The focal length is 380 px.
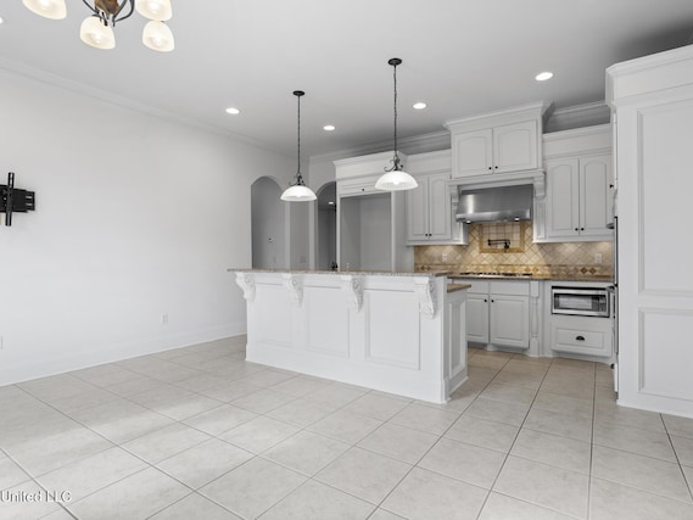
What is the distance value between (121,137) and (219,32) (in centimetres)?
211

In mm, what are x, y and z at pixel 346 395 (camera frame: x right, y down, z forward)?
(4, 1138, 3179)

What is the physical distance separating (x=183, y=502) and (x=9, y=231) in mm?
3271

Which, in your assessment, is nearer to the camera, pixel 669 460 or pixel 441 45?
pixel 669 460

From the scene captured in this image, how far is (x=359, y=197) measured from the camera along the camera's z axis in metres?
6.14

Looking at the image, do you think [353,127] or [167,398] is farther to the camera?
[353,127]

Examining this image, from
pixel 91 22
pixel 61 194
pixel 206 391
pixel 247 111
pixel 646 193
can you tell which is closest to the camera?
pixel 91 22

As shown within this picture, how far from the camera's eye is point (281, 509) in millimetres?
1737

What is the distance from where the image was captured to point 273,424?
262cm

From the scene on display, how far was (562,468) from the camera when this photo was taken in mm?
2026

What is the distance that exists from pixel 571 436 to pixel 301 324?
2.44 m

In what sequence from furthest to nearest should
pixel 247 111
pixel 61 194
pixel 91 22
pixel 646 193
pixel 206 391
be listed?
pixel 247 111 → pixel 61 194 → pixel 206 391 → pixel 646 193 → pixel 91 22

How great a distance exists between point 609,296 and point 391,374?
2.57 meters

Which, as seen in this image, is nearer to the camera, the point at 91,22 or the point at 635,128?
the point at 91,22

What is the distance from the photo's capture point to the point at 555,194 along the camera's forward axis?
4422 mm

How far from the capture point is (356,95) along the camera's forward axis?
419 cm

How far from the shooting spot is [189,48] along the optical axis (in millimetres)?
3260

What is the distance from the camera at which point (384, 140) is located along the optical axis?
19.3 feet

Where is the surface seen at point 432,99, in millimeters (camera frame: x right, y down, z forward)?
(986, -1826, 4260)

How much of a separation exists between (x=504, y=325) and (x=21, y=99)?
5.57 m

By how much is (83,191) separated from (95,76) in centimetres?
118

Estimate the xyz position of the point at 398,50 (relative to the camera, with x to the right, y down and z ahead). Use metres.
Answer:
(0.46, -1.82, 3.26)

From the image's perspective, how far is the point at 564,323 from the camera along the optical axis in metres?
4.20
